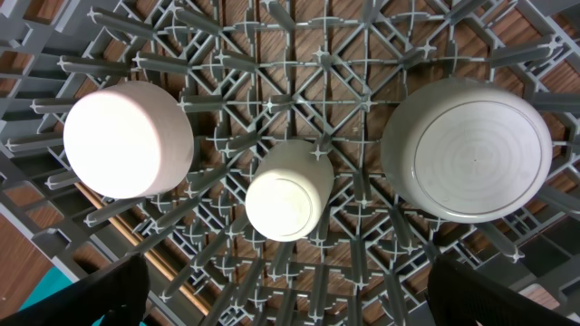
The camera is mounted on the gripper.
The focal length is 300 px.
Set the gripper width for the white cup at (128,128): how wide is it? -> It measures about 4.4 in.
